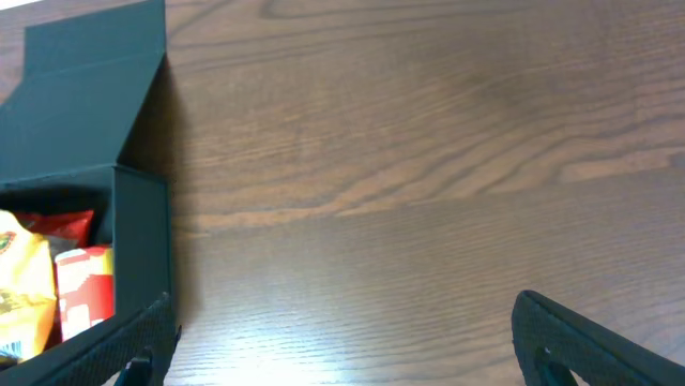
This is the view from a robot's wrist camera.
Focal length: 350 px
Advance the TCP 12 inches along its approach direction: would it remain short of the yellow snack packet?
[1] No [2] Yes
1
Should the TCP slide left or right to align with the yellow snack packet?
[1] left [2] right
1
